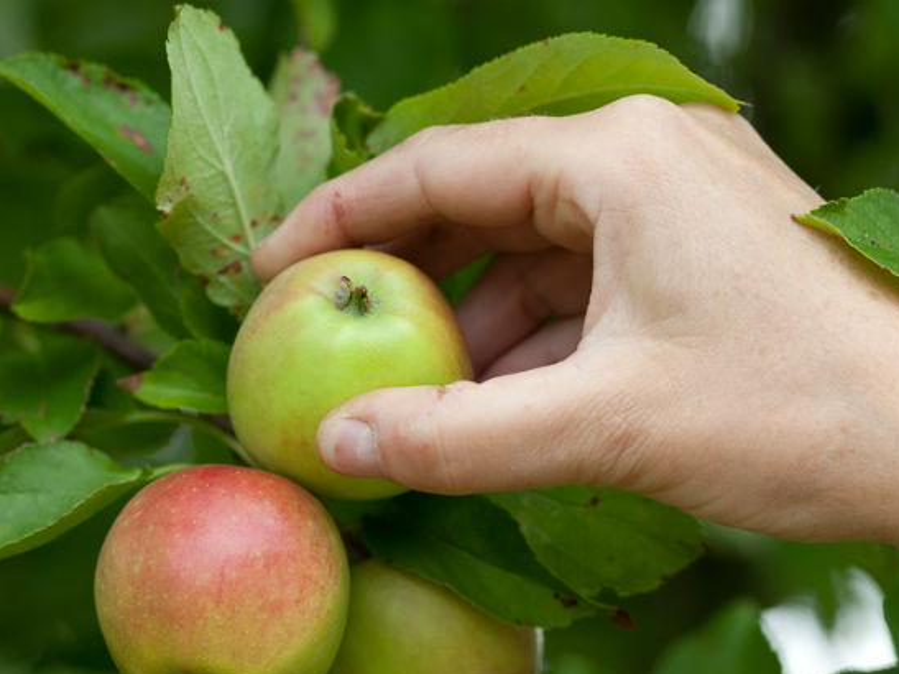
Operator: how long the green leaf at (548, 86) is?
A. 88 mm B. 40 mm
Robot: A.
Operator: distance camera the unripe apple at (221, 597)
A. 941 mm B. 462 mm
Robot: B.
